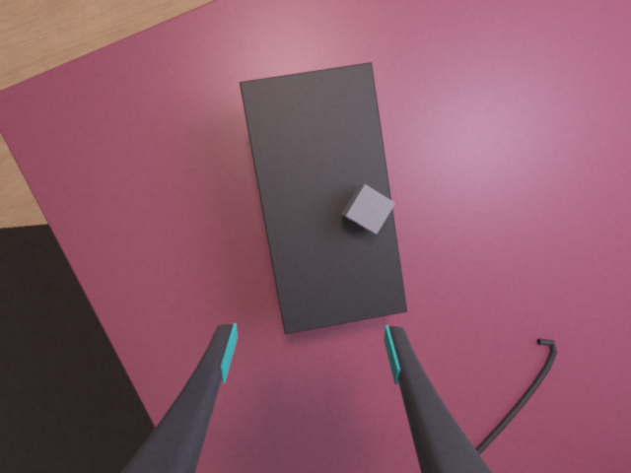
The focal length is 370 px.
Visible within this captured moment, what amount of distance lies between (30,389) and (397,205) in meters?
0.642

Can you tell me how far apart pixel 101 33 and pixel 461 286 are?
1191 mm

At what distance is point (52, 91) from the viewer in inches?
10.19

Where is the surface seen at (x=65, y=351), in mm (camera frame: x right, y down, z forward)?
(-459, 211, 676)

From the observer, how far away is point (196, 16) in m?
0.260

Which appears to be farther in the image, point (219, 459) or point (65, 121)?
point (219, 459)

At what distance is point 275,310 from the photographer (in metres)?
0.284

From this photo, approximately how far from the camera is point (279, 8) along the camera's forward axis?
0.263 meters

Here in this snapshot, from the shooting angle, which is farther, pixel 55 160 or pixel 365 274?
pixel 55 160

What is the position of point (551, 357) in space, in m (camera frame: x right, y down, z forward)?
(0.191, 0.098, 0.298)

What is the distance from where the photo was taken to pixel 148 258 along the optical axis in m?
0.274

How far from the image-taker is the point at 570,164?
288 mm

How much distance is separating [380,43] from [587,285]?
9.93 inches

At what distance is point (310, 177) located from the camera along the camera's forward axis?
0.710 ft

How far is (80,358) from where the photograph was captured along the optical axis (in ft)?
2.312

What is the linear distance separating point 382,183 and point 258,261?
0.374 ft

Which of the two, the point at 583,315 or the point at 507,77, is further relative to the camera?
the point at 583,315

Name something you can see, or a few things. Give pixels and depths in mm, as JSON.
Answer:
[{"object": "box", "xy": [312, 190], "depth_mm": 217}, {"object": "cube", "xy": [368, 208], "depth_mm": 200}]
